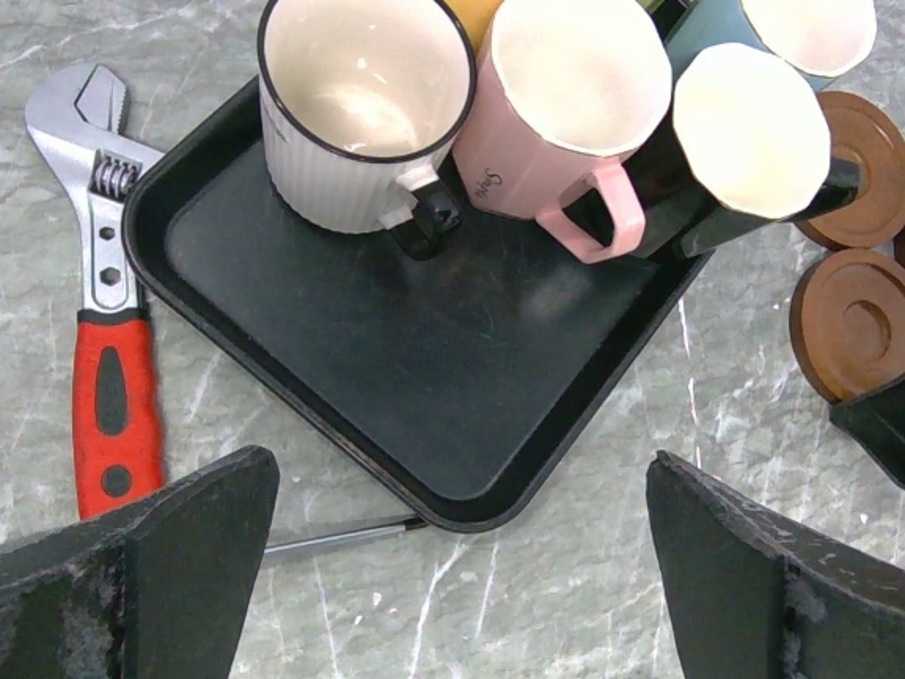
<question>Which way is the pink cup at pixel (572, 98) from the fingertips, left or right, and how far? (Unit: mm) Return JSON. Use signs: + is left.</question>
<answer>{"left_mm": -42}</answer>
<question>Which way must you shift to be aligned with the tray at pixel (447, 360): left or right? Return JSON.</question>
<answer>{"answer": "left"}</answer>
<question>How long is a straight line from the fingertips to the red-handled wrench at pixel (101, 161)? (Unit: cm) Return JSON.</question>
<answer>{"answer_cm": 27.2}</answer>
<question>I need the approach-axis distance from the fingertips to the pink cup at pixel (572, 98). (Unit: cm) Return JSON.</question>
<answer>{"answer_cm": 20.3}</answer>
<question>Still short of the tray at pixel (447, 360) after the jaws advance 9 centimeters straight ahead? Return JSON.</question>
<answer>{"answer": true}</answer>
